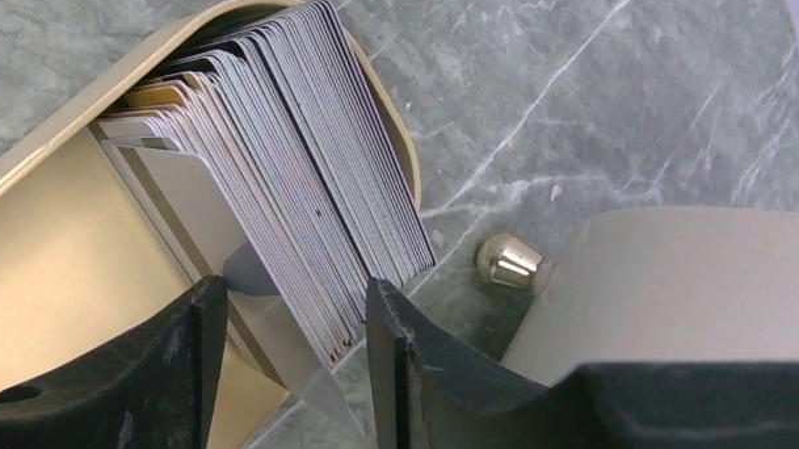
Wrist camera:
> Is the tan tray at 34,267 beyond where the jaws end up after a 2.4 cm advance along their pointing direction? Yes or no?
no
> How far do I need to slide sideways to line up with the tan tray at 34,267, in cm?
7.5 cm to the left
